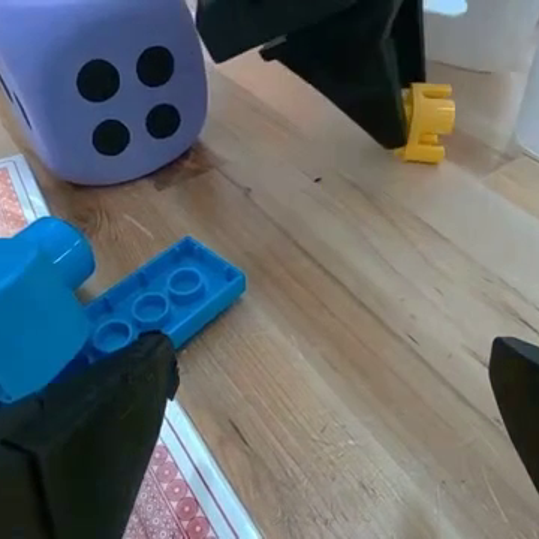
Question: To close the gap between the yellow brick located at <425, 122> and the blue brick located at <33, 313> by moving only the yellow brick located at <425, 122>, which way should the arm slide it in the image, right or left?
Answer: Left

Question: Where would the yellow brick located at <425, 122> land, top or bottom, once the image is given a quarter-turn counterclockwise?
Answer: Top

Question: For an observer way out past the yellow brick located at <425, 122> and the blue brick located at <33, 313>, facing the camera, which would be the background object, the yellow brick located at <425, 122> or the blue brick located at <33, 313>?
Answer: The blue brick

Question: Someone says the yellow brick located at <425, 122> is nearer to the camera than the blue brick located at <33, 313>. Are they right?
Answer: No

